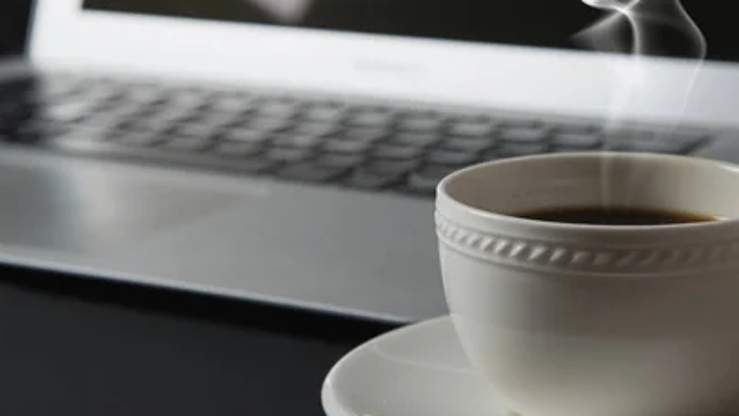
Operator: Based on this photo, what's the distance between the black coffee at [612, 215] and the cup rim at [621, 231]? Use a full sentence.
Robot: Measured in 3D, the distance from the black coffee at [612, 215] to the cup rim at [621, 231] is 2.4 inches.
